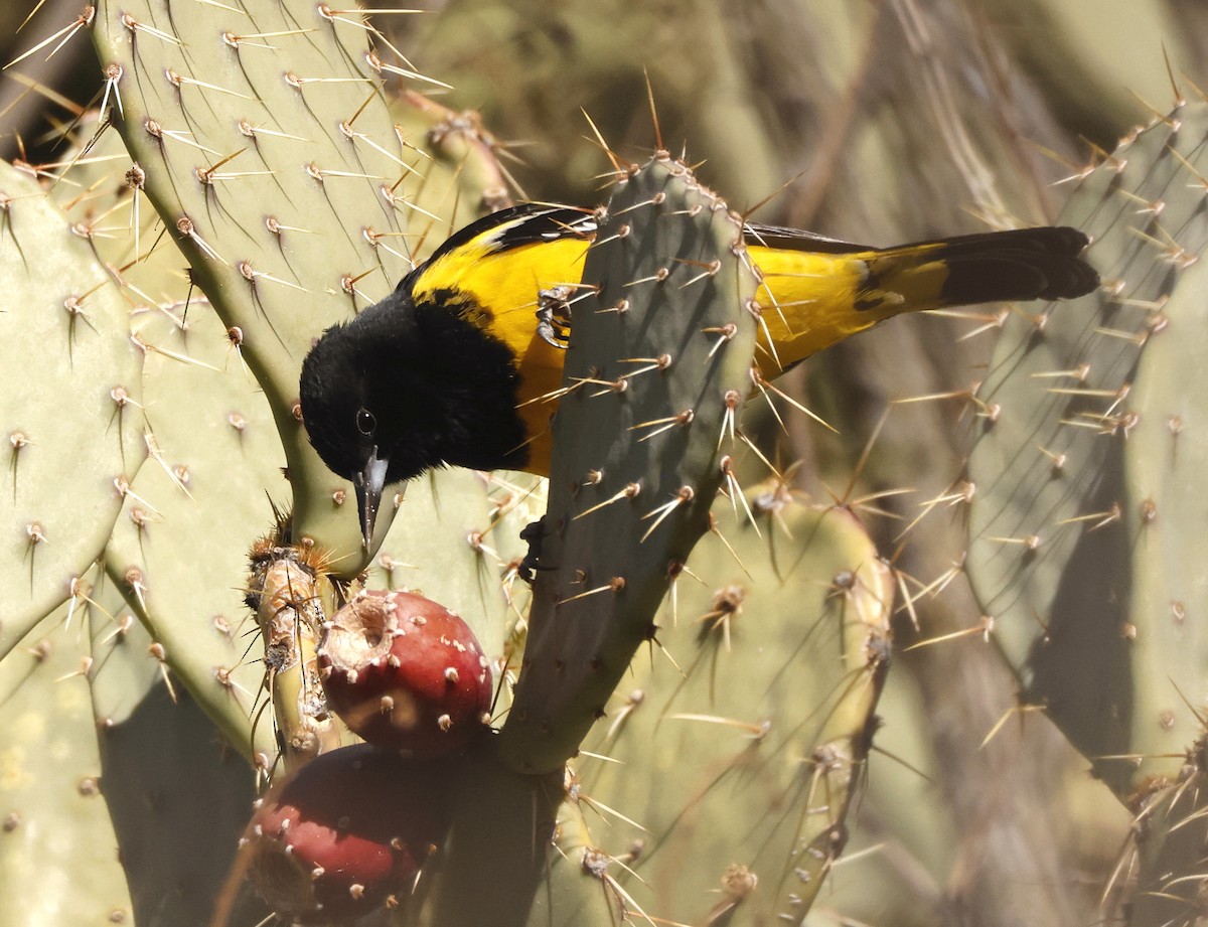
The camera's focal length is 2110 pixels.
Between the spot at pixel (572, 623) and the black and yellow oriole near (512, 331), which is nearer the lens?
spot at pixel (572, 623)
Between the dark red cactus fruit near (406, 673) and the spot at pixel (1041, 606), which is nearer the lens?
dark red cactus fruit near (406, 673)
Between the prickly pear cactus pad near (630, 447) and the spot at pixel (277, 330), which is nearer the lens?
prickly pear cactus pad near (630, 447)
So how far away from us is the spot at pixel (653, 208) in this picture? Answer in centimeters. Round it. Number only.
44
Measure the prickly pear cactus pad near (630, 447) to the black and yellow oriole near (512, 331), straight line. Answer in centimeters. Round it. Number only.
14
